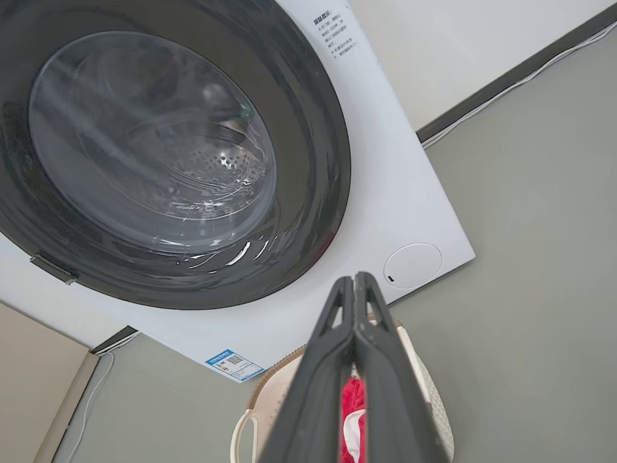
depth to pixel column 83, row 246: 55.9 cm.
distance from camera to pixel column 425, row 201: 55.4 cm.
camera range to pixel column 491, row 220: 66.3 cm.
pixel column 203, row 35 distance from viewpoint: 39.6 cm.
pixel column 71, row 370 camera range: 153.2 cm.
pixel column 27, row 440 vs pixel column 178, row 361 nearer: Pixel column 178, row 361.
estimated 3D distance, pixel column 203, row 35 to pixel column 178, row 361: 98.4 cm.
true distance pixel column 425, row 201 to pixel column 491, row 220: 21.8 cm.
